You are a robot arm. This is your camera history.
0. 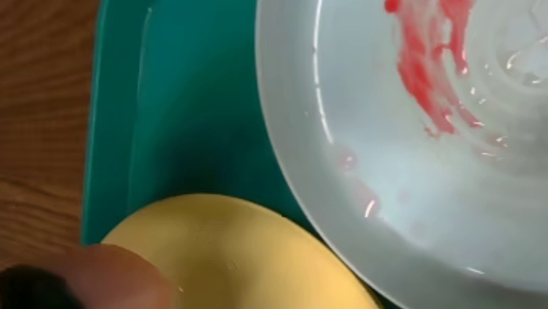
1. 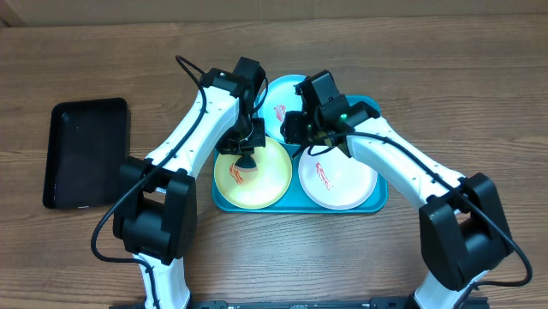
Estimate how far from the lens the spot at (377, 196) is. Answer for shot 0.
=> Roughly 17.9 cm from the viewpoint.
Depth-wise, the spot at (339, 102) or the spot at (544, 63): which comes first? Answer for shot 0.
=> The spot at (544, 63), by the look of it.
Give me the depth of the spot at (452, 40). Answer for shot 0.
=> 16.6 cm or so.
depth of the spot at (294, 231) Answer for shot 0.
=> Estimated at 19.4 cm.
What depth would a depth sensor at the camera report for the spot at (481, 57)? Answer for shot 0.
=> Somewhere near 16.1 cm.
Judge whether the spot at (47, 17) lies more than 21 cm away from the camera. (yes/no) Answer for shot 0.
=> yes
